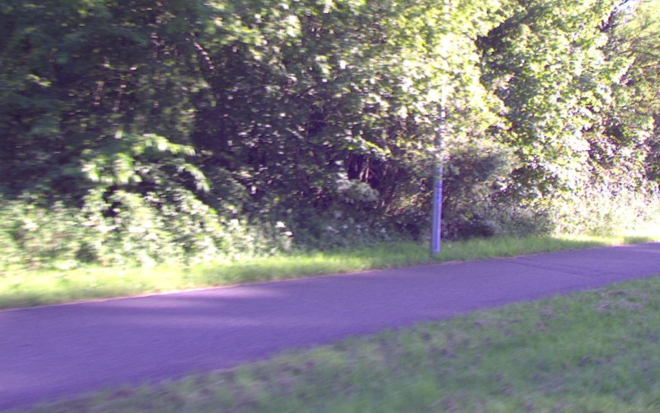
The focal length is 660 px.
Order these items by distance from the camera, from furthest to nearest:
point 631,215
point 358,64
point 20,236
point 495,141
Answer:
point 631,215, point 495,141, point 358,64, point 20,236

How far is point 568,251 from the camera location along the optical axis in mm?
15170

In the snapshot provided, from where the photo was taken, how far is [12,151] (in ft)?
30.7

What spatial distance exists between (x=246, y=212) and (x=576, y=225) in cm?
1085

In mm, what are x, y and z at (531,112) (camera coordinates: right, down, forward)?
(5746, -2614, 19427)

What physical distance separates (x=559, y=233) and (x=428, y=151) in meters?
6.89

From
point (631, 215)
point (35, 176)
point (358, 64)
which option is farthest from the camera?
point (631, 215)

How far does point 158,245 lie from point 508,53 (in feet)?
40.3

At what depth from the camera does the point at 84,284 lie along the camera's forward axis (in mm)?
7798

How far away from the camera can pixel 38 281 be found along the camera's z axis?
7548mm

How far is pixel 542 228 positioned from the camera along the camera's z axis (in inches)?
692

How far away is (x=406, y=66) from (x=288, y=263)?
12.2 ft

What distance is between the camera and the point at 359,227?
13548 millimetres

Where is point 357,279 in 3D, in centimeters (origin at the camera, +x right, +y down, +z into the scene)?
(38, 103, 972)

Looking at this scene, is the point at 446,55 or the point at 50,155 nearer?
the point at 50,155

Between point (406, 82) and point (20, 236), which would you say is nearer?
point (20, 236)

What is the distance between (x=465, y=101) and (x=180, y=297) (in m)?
7.24

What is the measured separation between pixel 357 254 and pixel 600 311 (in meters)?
4.32

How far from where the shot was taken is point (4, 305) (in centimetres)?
677

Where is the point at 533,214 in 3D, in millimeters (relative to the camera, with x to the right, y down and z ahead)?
(5200, 188, 17492)

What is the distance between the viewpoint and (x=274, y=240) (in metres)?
11.0

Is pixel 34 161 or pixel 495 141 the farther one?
pixel 495 141

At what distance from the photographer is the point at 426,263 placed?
471 inches
